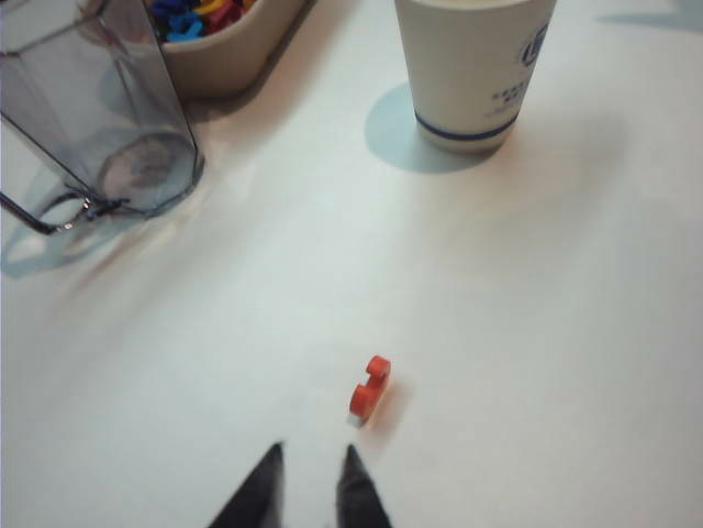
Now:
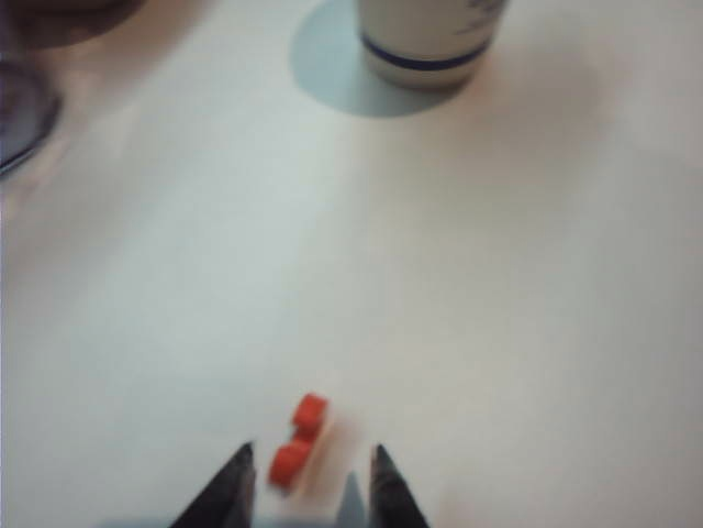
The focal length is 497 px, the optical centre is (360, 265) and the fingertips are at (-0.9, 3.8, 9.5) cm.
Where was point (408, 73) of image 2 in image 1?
[450, 142]
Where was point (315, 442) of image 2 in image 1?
[382, 389]
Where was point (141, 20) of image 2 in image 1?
[257, 104]
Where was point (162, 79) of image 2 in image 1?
[273, 146]
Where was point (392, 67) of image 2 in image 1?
[439, 138]
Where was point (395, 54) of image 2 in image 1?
[440, 129]
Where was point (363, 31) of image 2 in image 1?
[416, 111]
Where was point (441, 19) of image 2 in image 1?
[473, 106]
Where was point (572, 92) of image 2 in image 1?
[583, 156]
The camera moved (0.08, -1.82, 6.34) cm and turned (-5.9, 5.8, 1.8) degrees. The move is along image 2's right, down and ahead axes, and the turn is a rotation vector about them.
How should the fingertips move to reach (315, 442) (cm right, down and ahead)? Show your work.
In image 1: (382, 389)
Lens distortion: small
With the camera's turn undone = (382, 389) rotated by (5.9, -5.8, -1.8) degrees = (335, 336)
Disparity in y = 336 - 442 = -106 px
Pixels from centre = 336 - 265 = 71 px
Depth = (focal length · move down - pixels from centre · move ahead) / disparity = (497 · (-1.82) - 71 · 6.34) / (-106) = (-904.54 - 450.14) / (-106) = -1354.68 / (-106) = 12.8 cm
Right of the camera = (x - centre x) · depth / focal length = (315 - 360) · 12.8 / 497 = -1.2 cm
Down from the camera = (y - centre y) · depth / focal length = (442 - 265) · 12.8 / 497 = 4.6 cm
From the fingertips = (right, down, depth) - fingertips = (-1.2, 4.6, 12.8) - (-0.9, 3.8, 9.5) = (-0.3, 0.8, 3.3) cm
Would the fingertips close on that exact spot? no
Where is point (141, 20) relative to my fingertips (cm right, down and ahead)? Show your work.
In image 1: (257, 104)
Lens distortion: small
With the camera's turn undone = (257, 104) rotated by (5.9, -5.8, -1.8) degrees = (192, 44)
Disparity in x = 192 - 141 = 51 px
Pixels from centre = 192 - 360 = -168 px
Depth = (focal length · move right - pixels from centre · move ahead) / disparity = (497 · 0.08 - (-168) · 6.34) / 51 = (39.76 - (-1065.12)) / 51 = 1104.88 / 51 = 21.7 cm
Right of the camera = (x - centre x) · depth / focal length = (141 - 360) · 21.7 / 497 = -9.6 cm
Down from the camera = (y - centre y) · depth / focal length = (20 - 265) · 21.7 / 497 = -10.7 cm
From the fingertips = (right, down, depth) - fingertips = (-9.6, -10.7, 21.7) - (-0.9, 3.8, 9.5) = (-8.7, -14.5, 12.2) cm
Would the fingertips close on that exact spot? no
